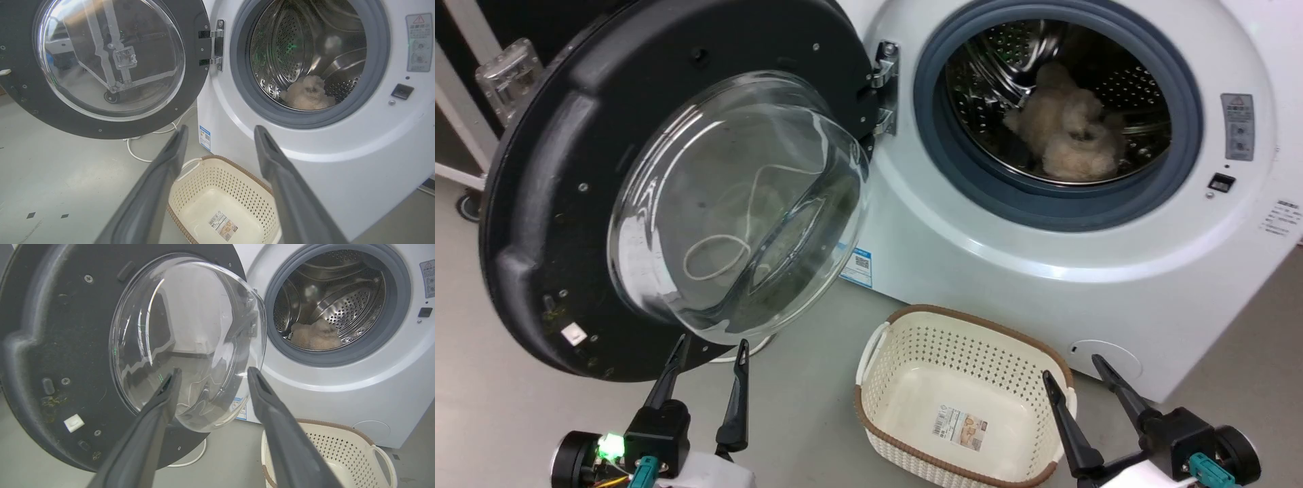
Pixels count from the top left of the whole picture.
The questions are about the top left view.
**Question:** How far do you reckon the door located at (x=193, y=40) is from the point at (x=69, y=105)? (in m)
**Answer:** 0.316 metres.

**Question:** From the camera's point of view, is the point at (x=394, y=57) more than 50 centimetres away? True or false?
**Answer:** False.

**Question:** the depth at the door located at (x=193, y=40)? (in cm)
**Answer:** 42.7 centimetres.

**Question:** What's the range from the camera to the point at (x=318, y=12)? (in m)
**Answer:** 0.567 metres.

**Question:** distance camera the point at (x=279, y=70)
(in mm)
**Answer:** 727 millimetres.

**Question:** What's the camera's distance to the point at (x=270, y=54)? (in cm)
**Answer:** 72.2 centimetres.

